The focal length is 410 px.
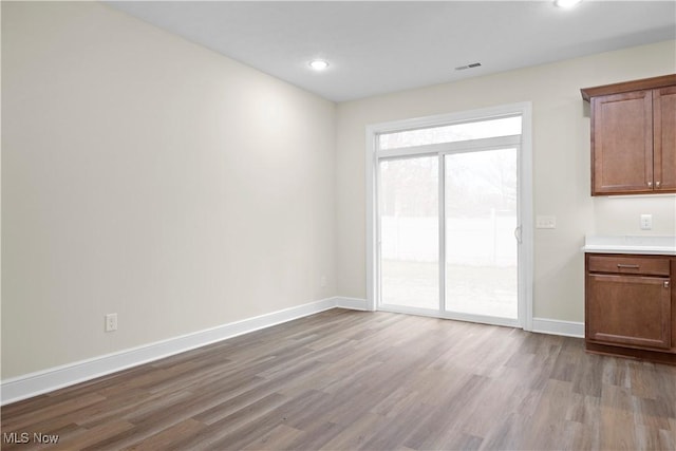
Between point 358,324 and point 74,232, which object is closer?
point 74,232

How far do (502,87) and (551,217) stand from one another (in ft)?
4.84

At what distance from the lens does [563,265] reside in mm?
4090

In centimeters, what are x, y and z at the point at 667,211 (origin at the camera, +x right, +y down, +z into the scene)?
(290, -12, 363)

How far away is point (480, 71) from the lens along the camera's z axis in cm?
438

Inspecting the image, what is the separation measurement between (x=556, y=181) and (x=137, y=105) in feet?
12.8

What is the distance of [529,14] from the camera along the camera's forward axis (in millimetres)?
3170

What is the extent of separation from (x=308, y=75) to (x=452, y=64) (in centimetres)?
152

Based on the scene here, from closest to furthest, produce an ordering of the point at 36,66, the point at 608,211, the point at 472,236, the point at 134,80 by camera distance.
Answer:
the point at 36,66, the point at 134,80, the point at 608,211, the point at 472,236

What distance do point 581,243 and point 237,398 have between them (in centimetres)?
342

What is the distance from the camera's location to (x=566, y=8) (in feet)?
10.1

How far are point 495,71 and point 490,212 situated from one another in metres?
1.51

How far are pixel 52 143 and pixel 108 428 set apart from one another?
6.08 ft

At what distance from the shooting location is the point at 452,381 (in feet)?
9.41

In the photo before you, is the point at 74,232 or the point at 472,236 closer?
the point at 74,232

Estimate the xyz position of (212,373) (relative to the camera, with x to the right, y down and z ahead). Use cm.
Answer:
(-93, 109, 305)

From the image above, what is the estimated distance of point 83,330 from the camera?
291cm

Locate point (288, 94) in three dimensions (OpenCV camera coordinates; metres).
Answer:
(-0.57, -1.52, 4.79)

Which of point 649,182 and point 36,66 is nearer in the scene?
point 36,66

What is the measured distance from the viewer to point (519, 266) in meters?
4.36

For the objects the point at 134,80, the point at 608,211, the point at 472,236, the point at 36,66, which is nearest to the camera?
the point at 36,66

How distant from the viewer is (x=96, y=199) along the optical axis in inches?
118

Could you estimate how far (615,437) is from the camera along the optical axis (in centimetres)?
210
